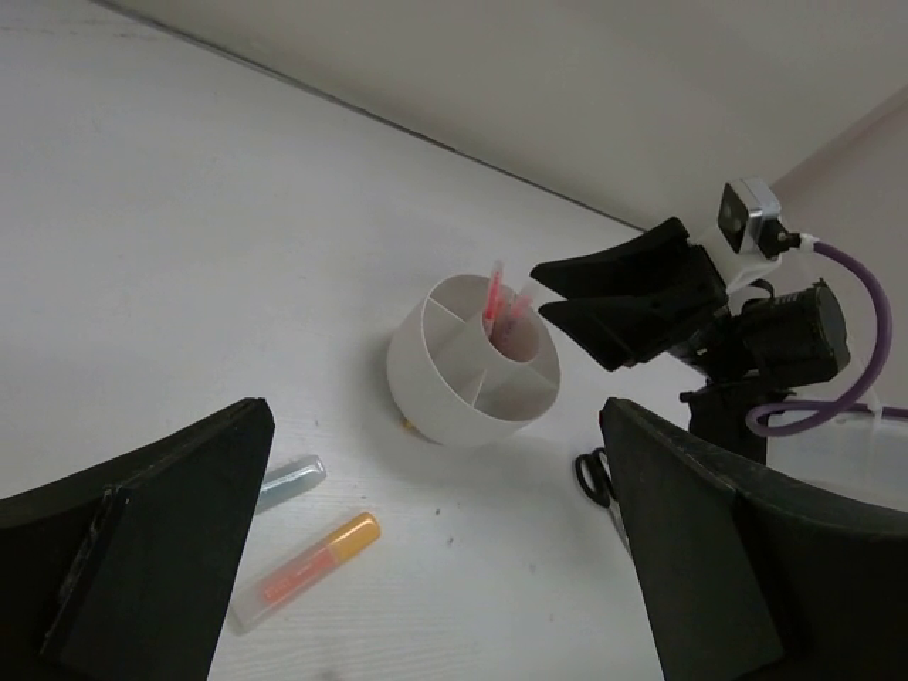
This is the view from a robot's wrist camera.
The lateral offset of the orange highlighter from the gripper fingertips is 11.7 centimeters left.
Only counting the approach direction, the orange highlighter is forward of the fingertip plane by 3.3 centimeters.
